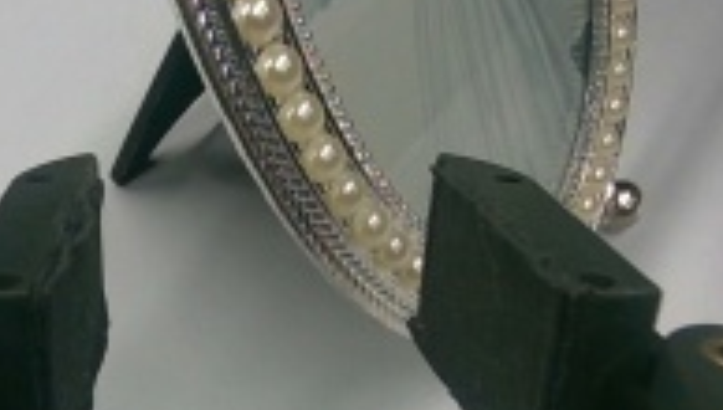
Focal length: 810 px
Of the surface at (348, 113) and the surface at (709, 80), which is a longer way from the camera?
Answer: the surface at (709, 80)
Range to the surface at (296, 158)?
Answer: approximately 12.8 centimetres
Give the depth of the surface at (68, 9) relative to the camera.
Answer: approximately 28.6 centimetres
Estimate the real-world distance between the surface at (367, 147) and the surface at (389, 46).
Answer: approximately 2.1 centimetres
